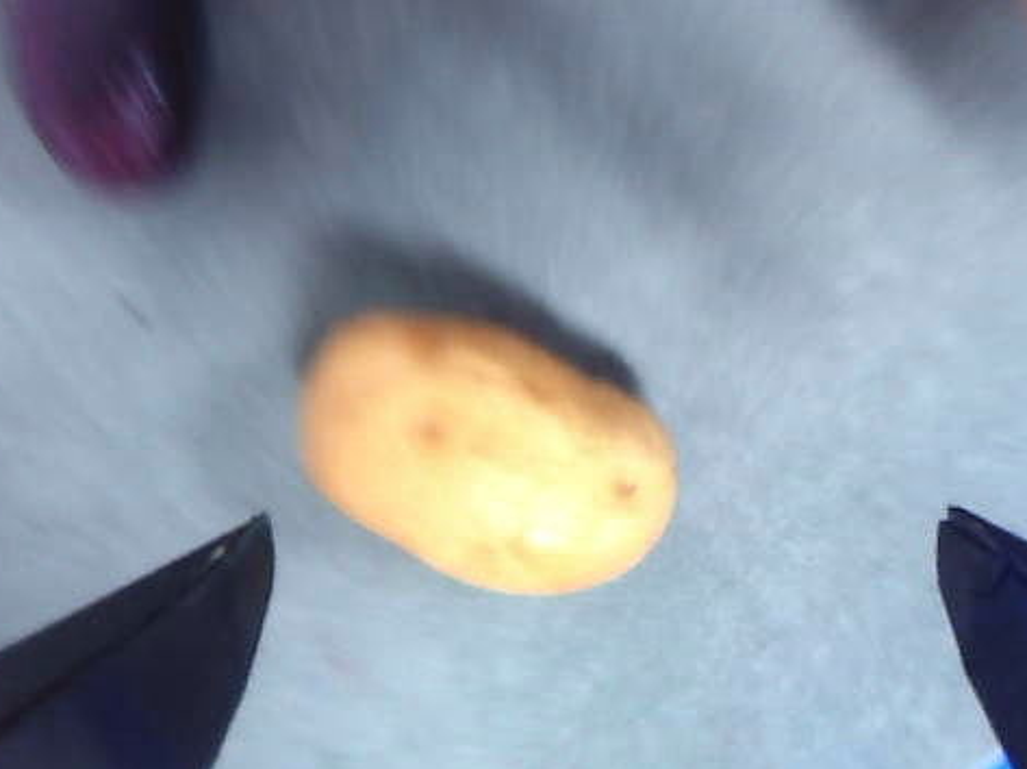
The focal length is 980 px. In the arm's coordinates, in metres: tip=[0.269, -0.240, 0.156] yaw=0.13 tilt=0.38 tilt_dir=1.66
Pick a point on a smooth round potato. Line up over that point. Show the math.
Smooth round potato: at (487, 455)
Where the gripper would land: (602, 473)
Gap right in the picture ≈ -0.026 m
Gap up in the picture ≈ 0.004 m
Picture right, in the arm's axes = (cos(yaw), sin(yaw)) = (cos(0.13), sin(0.13)) = (0.992, 0.130)
Picture up, in the arm's axes = (-sin(yaw), cos(yaw)) = (-0.130, 0.992)
Move = gap right × picture right + gap up × picture up = -0.026 × (0.992, 0.130) + 0.004 × (-0.130, 0.992) = (-0.026, 0.001) m
Target = tip + move = (0.269, -0.240) + (-0.026, 0.001) = (0.243, -0.239) m
Length of the move = √((-0.026)² + 0.001²) = 0.026 m
Already lined up (within 0.02 m)? 0.026 ≥ 0.02, so no
